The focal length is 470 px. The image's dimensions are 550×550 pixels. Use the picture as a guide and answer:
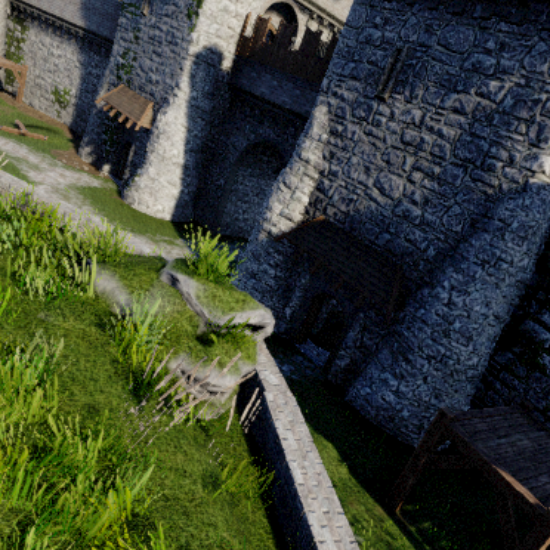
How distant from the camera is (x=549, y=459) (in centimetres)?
1107

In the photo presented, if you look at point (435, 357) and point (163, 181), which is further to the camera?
point (163, 181)

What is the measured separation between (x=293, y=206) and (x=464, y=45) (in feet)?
27.2

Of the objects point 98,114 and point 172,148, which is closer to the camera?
point 172,148

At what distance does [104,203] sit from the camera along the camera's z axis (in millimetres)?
27462

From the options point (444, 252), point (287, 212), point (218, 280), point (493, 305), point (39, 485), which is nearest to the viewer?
point (39, 485)

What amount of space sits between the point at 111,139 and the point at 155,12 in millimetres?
8240

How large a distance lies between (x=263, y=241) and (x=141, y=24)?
60.5 feet

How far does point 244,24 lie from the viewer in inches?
1055

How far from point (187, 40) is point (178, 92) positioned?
2661 mm

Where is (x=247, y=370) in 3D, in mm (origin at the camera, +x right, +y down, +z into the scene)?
(-395, 1472, 7225)

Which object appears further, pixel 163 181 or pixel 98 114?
pixel 98 114

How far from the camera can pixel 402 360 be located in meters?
15.3

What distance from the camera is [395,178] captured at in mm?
16548

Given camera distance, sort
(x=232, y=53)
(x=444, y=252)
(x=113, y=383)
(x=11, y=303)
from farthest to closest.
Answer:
(x=232, y=53) → (x=444, y=252) → (x=11, y=303) → (x=113, y=383)

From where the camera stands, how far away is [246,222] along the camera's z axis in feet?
101

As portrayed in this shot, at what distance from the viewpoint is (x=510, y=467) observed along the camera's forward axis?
1008cm

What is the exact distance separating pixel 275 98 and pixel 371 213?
11.2 meters

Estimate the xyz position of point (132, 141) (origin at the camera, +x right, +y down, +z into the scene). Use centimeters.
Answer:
(-897, -846, 3114)

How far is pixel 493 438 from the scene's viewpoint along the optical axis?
434 inches

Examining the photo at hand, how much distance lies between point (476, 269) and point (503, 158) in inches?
133

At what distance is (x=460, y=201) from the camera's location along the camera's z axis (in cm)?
1478

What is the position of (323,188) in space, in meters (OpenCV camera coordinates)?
(1.98, -3.42, 18.95)
